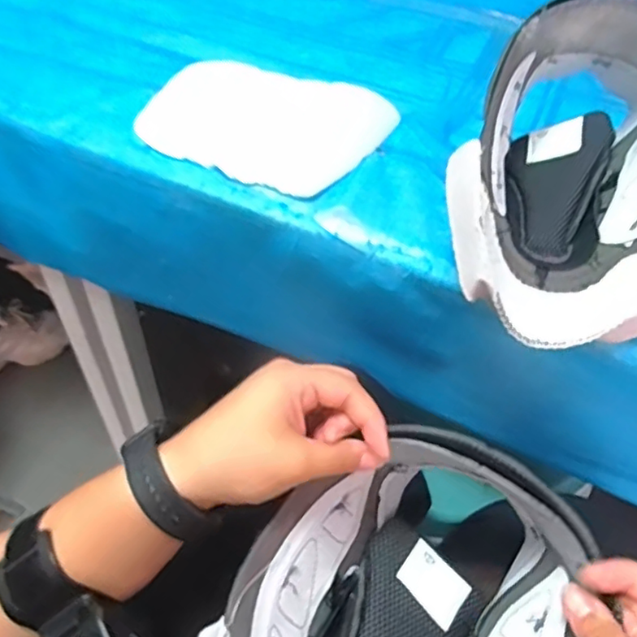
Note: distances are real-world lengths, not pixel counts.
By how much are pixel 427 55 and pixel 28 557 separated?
66.4 cm

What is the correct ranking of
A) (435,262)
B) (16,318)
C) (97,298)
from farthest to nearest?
(16,318)
(97,298)
(435,262)

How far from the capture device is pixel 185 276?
609 mm

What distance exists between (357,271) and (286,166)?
0.138m

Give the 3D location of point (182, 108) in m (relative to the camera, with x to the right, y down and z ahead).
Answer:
(-0.135, -0.208, 0.583)

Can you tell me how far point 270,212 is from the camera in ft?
1.617

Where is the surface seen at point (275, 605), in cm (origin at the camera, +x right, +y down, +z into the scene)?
(-2.4, 15.9, 32.6)

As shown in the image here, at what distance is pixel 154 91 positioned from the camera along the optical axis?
61.2 cm

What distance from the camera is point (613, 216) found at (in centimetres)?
44.1

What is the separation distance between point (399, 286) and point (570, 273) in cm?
12.6

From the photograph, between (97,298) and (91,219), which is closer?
(91,219)

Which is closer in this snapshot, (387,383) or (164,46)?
(387,383)

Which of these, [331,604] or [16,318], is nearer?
[331,604]

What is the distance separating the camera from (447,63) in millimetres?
702

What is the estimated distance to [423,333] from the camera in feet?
1.654

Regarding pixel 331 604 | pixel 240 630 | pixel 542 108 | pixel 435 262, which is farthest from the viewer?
pixel 542 108

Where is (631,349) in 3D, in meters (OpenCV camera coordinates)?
(0.222, 0.022, 0.418)

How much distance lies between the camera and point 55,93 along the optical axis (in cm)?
59.9

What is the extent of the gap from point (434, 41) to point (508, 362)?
0.456m

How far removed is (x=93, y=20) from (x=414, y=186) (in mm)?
480

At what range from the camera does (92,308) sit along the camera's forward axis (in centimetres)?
79.6

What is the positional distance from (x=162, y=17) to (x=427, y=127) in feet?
1.220

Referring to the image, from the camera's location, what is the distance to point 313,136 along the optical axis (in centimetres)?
58.1
